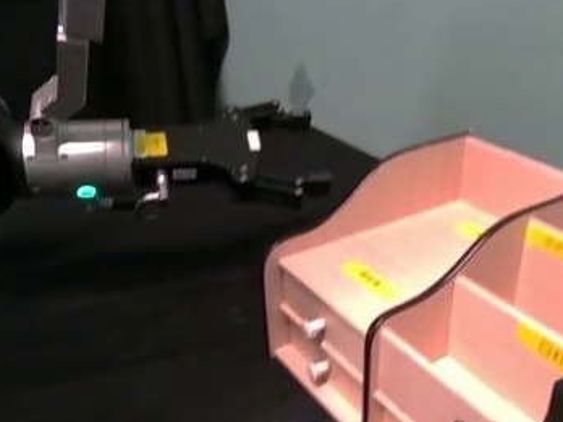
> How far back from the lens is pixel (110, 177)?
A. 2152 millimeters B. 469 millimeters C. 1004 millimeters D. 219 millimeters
B
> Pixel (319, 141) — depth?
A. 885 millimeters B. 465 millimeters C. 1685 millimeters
A
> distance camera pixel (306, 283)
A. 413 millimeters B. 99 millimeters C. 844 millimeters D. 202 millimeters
A
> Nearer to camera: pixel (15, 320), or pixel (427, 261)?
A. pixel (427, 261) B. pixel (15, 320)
A
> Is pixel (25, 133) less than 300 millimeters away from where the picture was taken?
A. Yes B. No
B
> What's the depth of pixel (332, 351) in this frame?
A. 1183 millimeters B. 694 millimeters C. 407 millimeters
C
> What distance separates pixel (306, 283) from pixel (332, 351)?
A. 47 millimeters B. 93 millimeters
A
